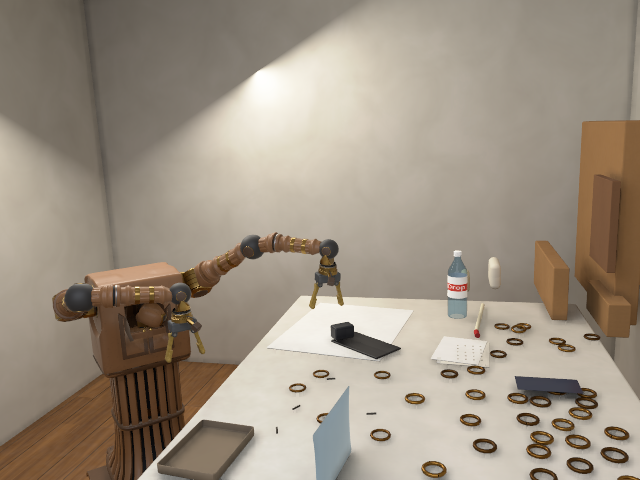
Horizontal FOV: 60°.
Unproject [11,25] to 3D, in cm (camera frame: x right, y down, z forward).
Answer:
(-161.9, -112.5, 293.4)

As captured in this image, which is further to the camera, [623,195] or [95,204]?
[95,204]

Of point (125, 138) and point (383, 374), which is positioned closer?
point (383, 374)

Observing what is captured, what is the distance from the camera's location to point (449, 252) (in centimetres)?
328.9

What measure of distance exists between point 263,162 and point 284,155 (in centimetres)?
14.2

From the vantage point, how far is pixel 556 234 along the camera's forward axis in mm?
3132

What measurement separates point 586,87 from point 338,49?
1355 millimetres

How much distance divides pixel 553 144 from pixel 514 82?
0.40 meters

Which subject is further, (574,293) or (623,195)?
(574,293)

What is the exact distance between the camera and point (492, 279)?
105.66 inches

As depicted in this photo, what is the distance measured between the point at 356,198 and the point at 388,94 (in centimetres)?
62.7

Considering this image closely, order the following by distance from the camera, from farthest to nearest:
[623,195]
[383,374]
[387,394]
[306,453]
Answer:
1. [623,195]
2. [383,374]
3. [387,394]
4. [306,453]

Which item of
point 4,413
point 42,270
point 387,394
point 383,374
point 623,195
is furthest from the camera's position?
point 42,270

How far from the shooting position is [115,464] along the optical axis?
2240 mm

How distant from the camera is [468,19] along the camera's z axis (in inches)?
118.69

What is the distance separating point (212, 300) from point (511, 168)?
2.04 m

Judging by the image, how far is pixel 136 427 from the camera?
2.13 meters

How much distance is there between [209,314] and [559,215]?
2.25 m

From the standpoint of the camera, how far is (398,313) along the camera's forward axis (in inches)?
94.82

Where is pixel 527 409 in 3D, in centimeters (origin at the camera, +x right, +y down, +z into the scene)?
(58.4, 47.7, 157.5)

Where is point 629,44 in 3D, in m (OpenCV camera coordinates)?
(1.586, -1.002, 2.865)

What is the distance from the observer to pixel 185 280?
2.23 m

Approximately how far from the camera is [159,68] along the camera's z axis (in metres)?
3.47
